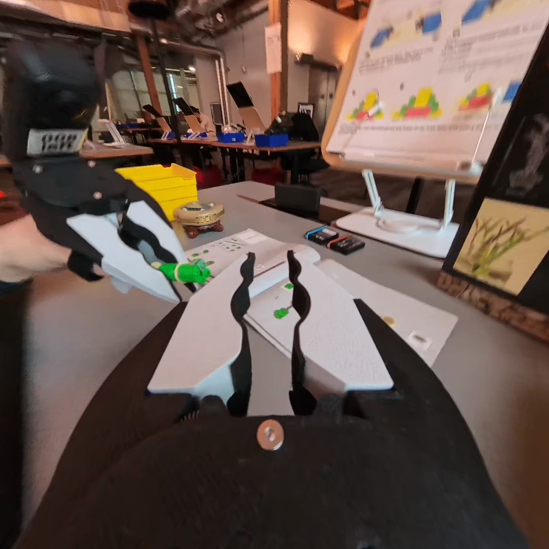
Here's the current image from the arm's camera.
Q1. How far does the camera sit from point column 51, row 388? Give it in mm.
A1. Depth: 206 millimetres.

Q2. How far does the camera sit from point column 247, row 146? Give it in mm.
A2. Depth: 2379 millimetres.

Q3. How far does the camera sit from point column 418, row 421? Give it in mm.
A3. Depth: 56 millimetres.

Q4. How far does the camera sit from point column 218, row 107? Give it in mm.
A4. Depth: 3759 millimetres.

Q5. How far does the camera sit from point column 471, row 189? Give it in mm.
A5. Depth: 3437 millimetres.

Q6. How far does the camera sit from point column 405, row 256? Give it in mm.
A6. Depth: 384 millimetres.

